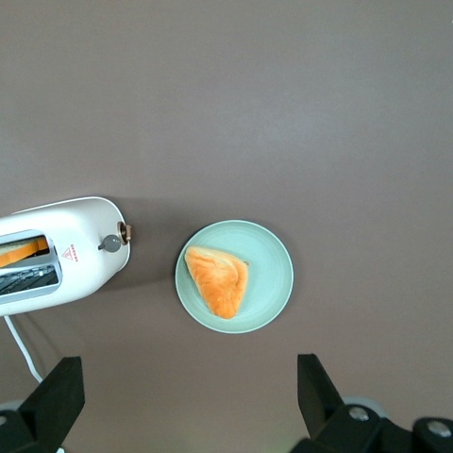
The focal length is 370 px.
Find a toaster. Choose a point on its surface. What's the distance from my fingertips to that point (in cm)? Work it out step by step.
Where the fingertips would meet: at (193, 352), depth ~ 15.5 cm
Toaster: at (81, 233), depth ~ 46.9 cm
Ahead = object depth - fingertip depth = 46.9 - 15.5 = 31.4 cm
Right of the fingertips ~ -16.4 cm
Down from the fingertips ~ -4.5 cm
Total distance = sqrt(ahead**2 + right**2 + down**2) = sqrt(31.4**2 + (-16.4)**2 + (-4.5)**2) = 35.7 cm
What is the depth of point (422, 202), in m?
0.605
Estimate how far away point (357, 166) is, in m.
0.599
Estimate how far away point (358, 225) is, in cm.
61.4
